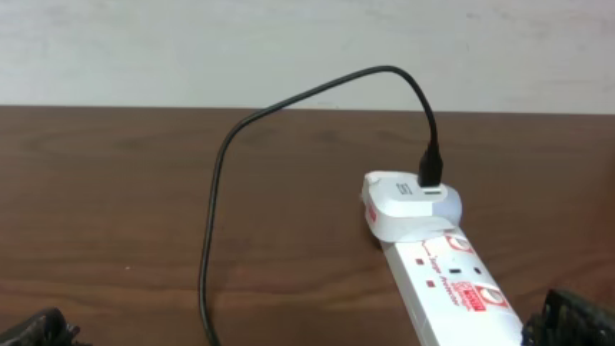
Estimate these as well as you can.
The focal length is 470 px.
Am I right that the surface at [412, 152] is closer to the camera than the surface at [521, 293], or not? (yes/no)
no
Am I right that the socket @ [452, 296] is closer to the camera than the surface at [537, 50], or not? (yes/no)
yes
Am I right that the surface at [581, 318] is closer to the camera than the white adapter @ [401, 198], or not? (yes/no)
yes
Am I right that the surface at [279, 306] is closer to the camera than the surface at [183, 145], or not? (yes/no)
yes
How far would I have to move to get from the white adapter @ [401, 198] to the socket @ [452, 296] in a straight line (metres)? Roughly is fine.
0.08 m
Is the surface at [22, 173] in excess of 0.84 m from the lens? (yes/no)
no
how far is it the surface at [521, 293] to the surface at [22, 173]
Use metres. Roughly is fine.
0.45 m
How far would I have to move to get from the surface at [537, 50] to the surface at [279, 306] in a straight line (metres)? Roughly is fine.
0.51 m
